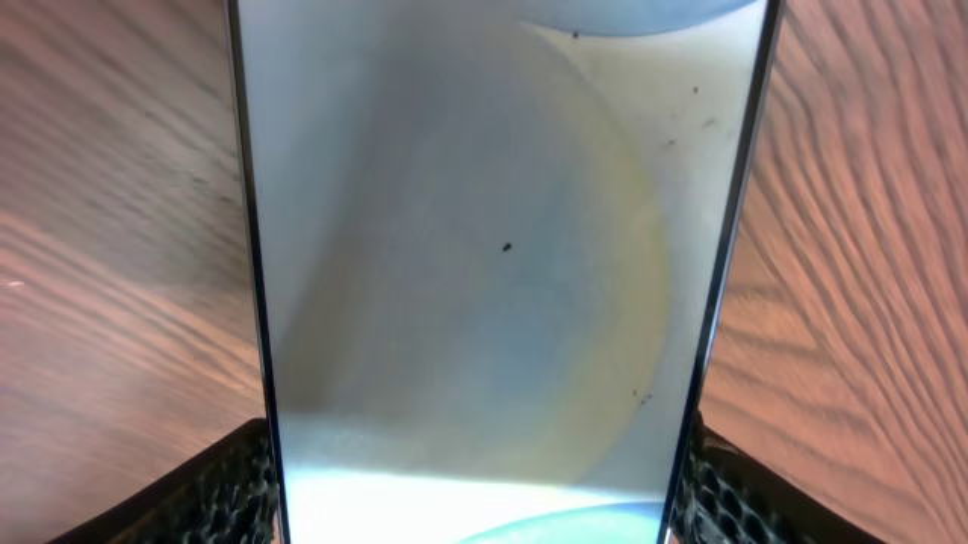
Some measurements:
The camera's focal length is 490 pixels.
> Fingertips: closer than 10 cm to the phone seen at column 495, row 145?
yes
